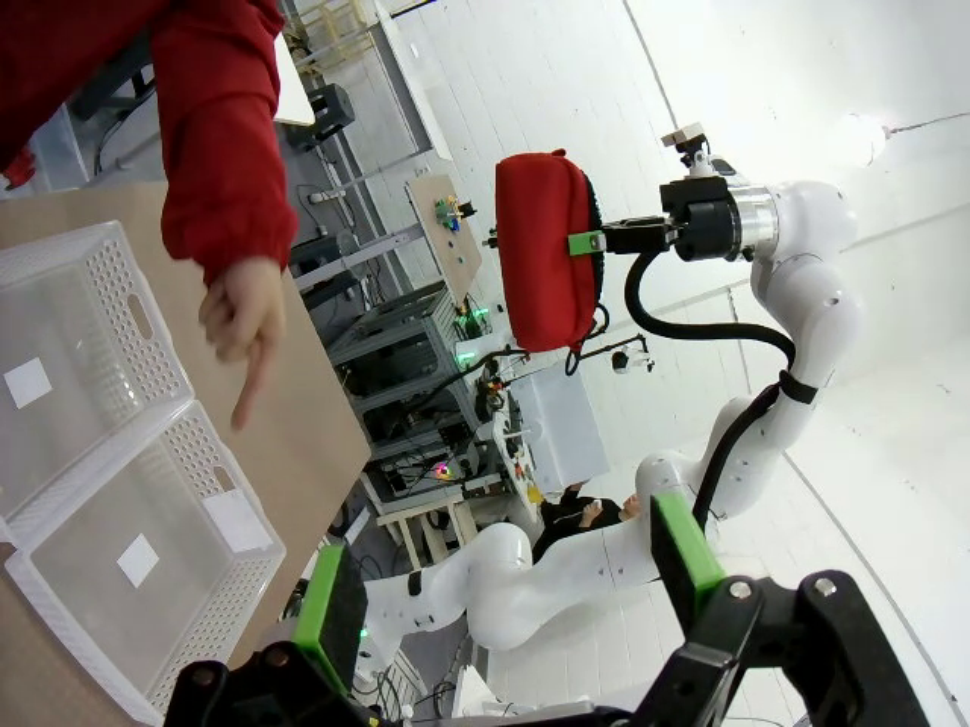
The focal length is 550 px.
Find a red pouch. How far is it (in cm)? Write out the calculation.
Pixel: (543, 193)
Edge pixels: (541, 153), (560, 348)
Apparent size = √((560 - 541)² + (348 - 153)²) = 196 px
True size ≈ 20.6 cm
Distance from the camera = focal length · true size / apparent size = 550 · 20.6 / 196 = 57.8 cm
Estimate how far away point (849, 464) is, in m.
3.129
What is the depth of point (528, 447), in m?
3.013
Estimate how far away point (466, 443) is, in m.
2.926
